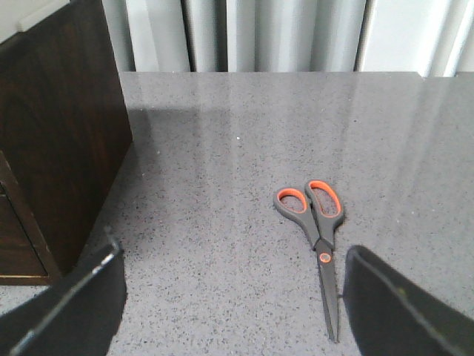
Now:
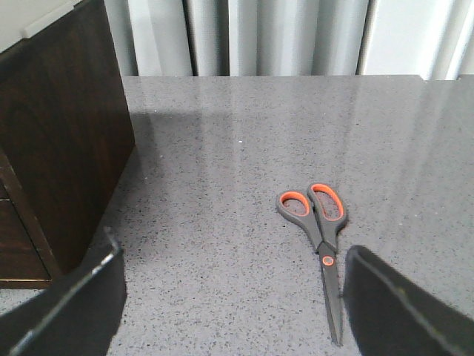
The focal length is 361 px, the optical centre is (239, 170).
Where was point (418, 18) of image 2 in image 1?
[416, 15]
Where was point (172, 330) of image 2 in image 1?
[170, 327]
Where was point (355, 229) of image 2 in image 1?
[353, 226]
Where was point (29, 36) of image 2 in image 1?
[24, 30]
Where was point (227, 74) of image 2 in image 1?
[225, 70]
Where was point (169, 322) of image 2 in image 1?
[167, 318]
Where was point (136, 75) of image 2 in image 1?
[133, 70]
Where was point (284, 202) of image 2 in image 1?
[281, 199]
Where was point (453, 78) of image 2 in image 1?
[451, 74]
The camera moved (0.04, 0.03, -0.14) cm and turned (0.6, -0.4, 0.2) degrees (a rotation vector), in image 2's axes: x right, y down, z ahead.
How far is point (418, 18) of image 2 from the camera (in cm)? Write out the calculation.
In image 1: (416, 15)
Lens distortion: small
Without the rotation = (416, 15) rotated by (-0.6, 0.4, -0.2) degrees = (418, 18)
Shift in x = 418 − 418 = 0 px, too small to triangulate
Estimated depth ≈ 65.6 cm
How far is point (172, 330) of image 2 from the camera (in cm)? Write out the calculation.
In image 1: (170, 327)
Lens distortion: small
Without the rotation = (170, 327) rotated by (-0.6, 0.4, -0.2) degrees = (173, 332)
Shift in y = 332 − 330 = 2 px, too small to triangulate
Estimated depth ≈ 31.2 cm
